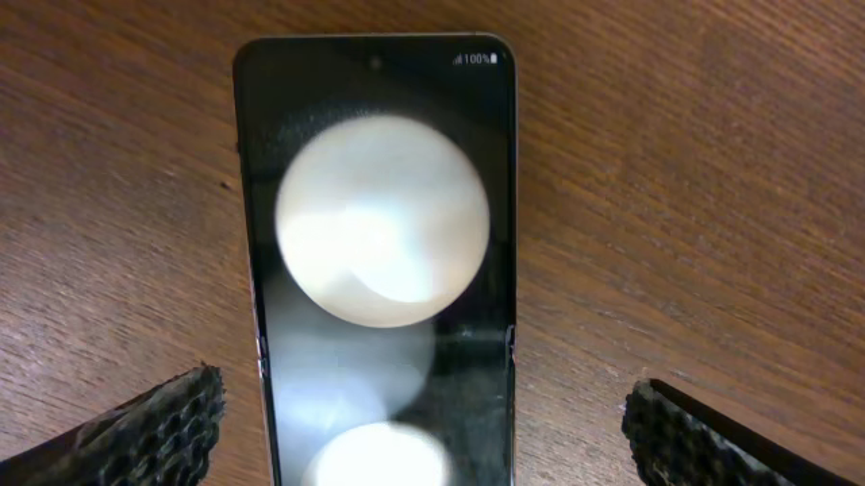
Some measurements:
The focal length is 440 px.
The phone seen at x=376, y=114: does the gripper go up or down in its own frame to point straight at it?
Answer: up
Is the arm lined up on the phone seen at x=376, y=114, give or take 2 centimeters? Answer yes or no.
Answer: no
